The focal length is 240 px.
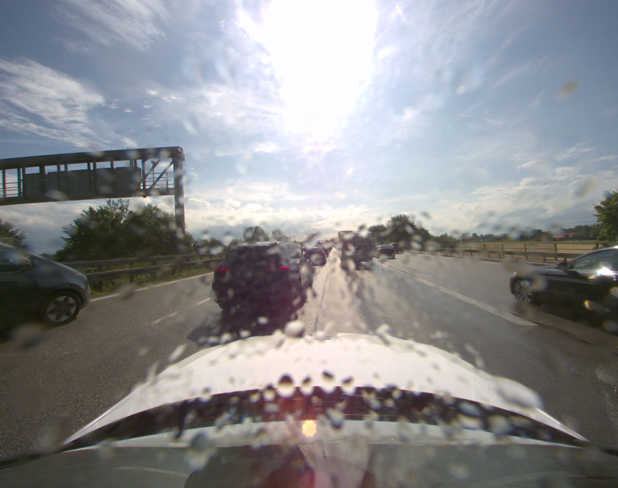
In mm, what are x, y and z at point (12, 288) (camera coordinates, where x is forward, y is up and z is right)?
(4279, -760, -5182)

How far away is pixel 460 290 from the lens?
718 centimetres

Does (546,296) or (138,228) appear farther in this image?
(138,228)

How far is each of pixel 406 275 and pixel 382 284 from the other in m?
2.62

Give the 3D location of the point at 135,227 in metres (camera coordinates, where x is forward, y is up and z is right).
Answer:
(38.69, 2.63, -27.71)

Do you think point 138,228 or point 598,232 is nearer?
point 598,232

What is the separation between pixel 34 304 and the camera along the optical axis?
4.61 m

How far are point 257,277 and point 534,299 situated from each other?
6034 mm

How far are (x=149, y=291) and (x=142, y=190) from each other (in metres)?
9.55

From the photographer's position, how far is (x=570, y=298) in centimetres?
409

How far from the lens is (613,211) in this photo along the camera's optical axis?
1618 cm

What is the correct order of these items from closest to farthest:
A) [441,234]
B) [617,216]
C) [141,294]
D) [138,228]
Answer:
[141,294], [617,216], [138,228], [441,234]

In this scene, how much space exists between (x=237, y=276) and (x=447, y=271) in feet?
35.5

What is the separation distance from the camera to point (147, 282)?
11.4 m

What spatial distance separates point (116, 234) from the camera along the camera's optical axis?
36.2 metres

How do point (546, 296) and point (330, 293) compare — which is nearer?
point (546, 296)

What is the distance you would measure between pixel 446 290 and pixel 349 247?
350 inches

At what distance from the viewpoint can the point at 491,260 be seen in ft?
59.7

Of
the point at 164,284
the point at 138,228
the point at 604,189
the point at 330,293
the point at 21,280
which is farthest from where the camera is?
the point at 138,228

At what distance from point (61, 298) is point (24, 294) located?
1.80ft

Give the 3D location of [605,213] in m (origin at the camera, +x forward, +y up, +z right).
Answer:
(16.35, 2.20, 21.48)

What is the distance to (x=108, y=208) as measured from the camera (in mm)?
36411

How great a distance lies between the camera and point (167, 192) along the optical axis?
15128mm
